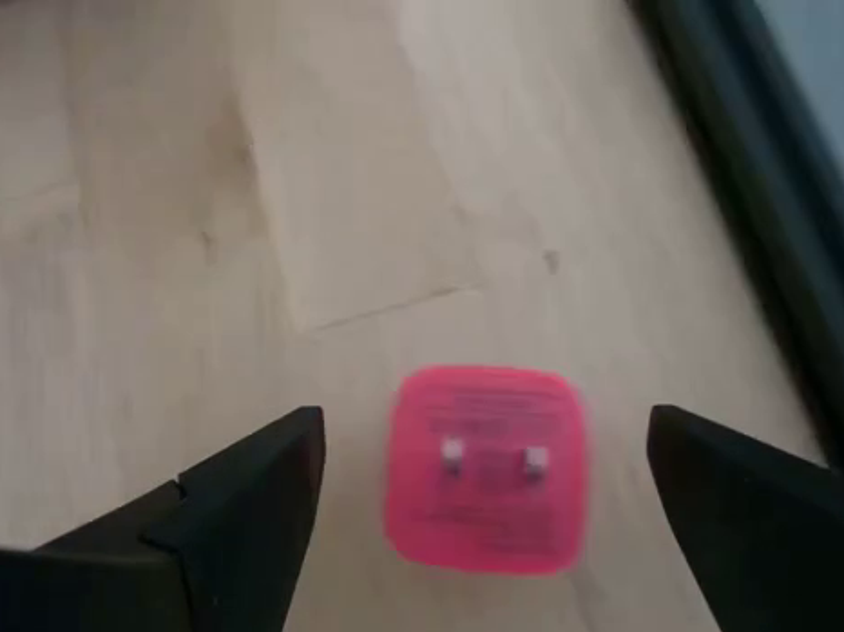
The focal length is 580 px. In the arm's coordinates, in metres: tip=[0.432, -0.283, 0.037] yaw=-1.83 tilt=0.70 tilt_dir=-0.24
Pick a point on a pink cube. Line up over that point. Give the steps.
Pink cube: at (488, 466)
Where the gripper would land: (483, 427)
Error right in the picture ≈ 0.000 m
Error up in the picture ≈ -0.008 m
Picture right, in the arm's axes = (cos(yaw), sin(yaw)) = (cos(-1.83), sin(-1.83)) = (-0.256, -0.967)
Picture up, in the arm's axes = (-sin(yaw), cos(yaw)) = (0.967, -0.256)
Move = error right × picture right + error up × picture up = 0.000 × (-0.256, -0.967) + (-0.008) × (0.967, -0.256) = (-0.008, 0.002) m
New position = tip + move = (0.432, -0.283) + (-0.008, 0.002) = (0.424, -0.281) m
Distance to move = √((-0.008)² + 0.002²) = 0.008 m
Lined up to begin with (within 0.02 m)? 0.008 < 0.02, so yes
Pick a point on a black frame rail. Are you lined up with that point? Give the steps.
Black frame rail: at (788, 236)
Where the gripper would land: (483, 427)
Error right in the picture ≈ 0.072 m
Error up in the picture ≈ 0.045 m
Picture right, in the arm's axes = (cos(yaw), sin(yaw)) = (cos(-1.83), sin(-1.83)) = (-0.256, -0.967)
Picture up, in the arm's axes = (-sin(yaw), cos(yaw)) = (0.967, -0.256)
Move = error right × picture right + error up × picture up = 0.072 × (-0.256, -0.967) + 0.045 × (0.967, -0.256) = (0.025, -0.081) m
New position = tip + move = (0.432, -0.283) + (0.025, -0.081) = (0.457, -0.364) m
Distance to move = √(0.025² + (-0.081)²) = 0.085 m
Lined up (within 0.02 m)? 0.085 ≥ 0.02, so no
